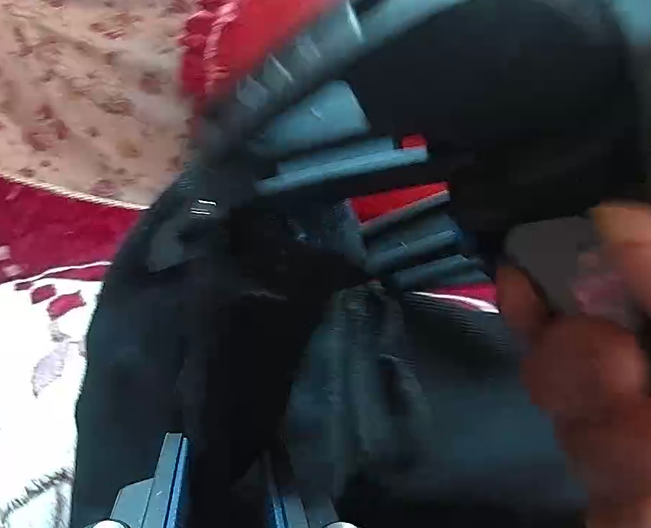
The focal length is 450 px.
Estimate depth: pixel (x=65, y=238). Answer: 33.6 centimetres
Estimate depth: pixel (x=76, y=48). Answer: 45.8 centimetres
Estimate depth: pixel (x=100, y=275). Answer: 29.9 centimetres
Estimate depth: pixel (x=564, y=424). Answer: 7.0 centimetres
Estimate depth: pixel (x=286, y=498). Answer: 8.6 centimetres
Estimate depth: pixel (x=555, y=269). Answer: 7.5 centimetres
